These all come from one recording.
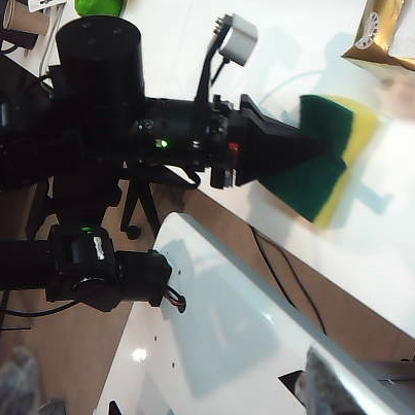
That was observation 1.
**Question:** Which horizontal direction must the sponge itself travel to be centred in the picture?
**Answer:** Left

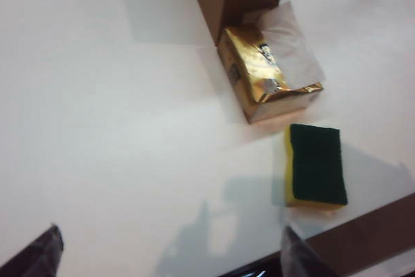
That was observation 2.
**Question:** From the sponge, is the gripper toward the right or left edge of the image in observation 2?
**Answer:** Left

